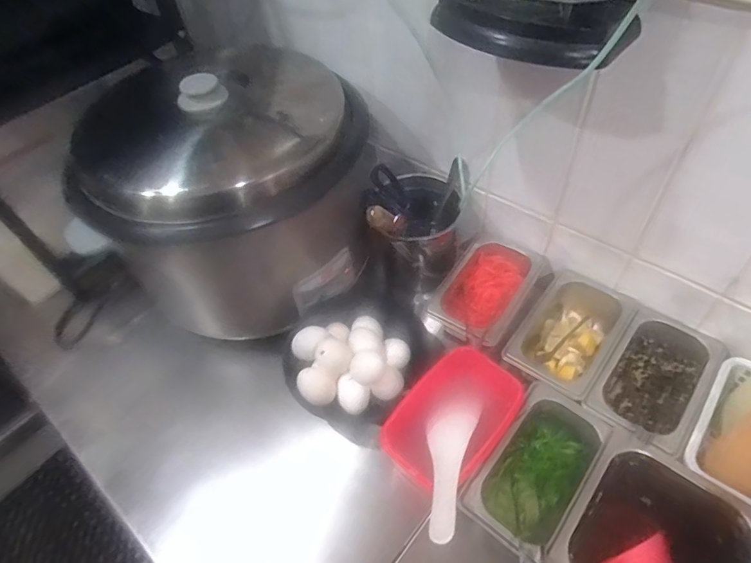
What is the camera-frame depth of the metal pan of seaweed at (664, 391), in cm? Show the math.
Opposite edges: (683, 324), (629, 431)
Actual size across the view ≈ 14.3 cm
Size in pixels = √((683 - 629)² + (431 - 324)²) = 120 px
Focal length ≈ 480 px
Distance = focal length × actual size / size in pixels = 480 × 14.3 / 120 = 57.2 cm
